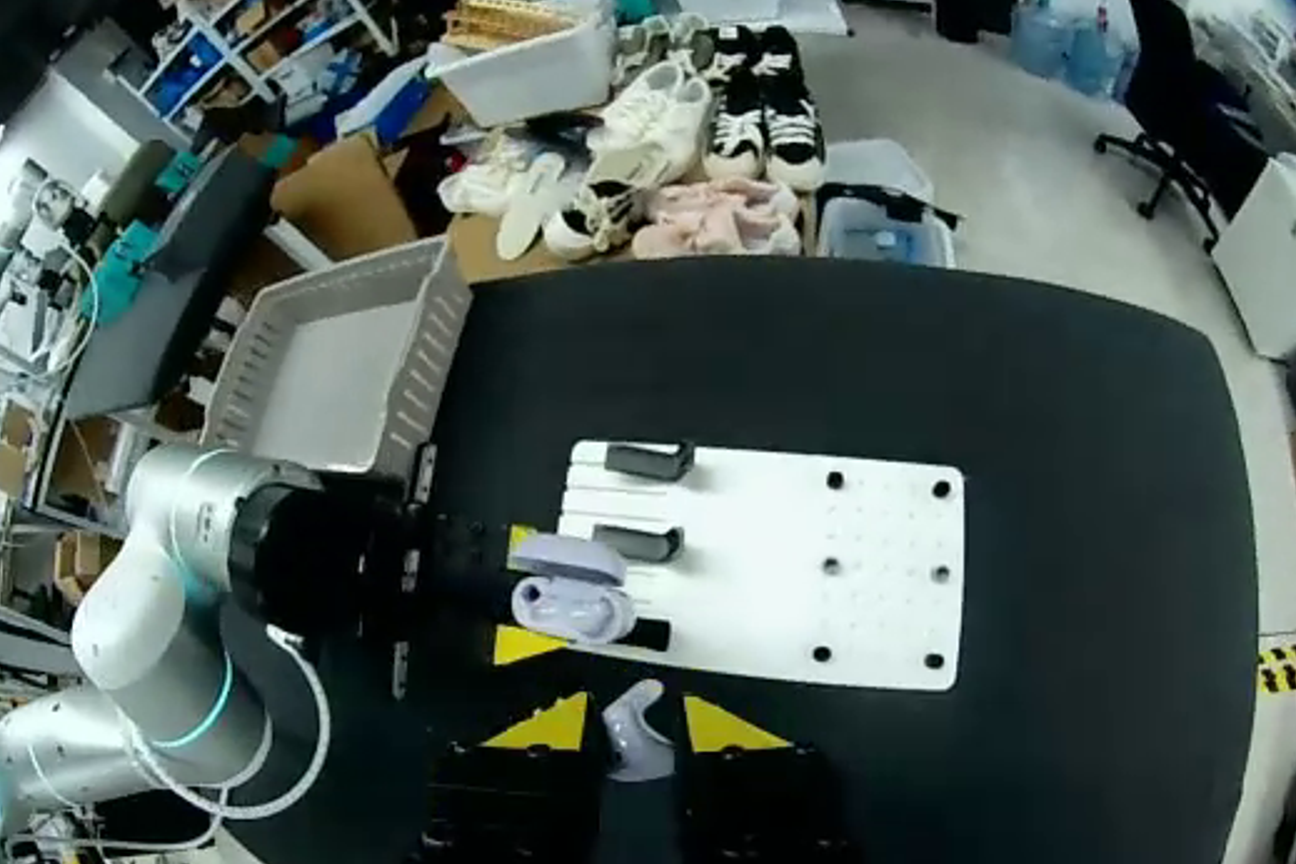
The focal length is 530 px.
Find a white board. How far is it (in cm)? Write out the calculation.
Pixel: (807, 583)
Edges: (752, 676), (769, 452)
Apparent size = √((769 - 752)² + (676 - 452)²) = 225 px
True size ≈ 15.9 cm
Distance = focal length · true size / apparent size = 530 · 15.9 / 225 = 37.5 cm
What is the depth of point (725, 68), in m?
0.800
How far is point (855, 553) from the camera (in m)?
0.338
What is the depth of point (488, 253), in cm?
86.0
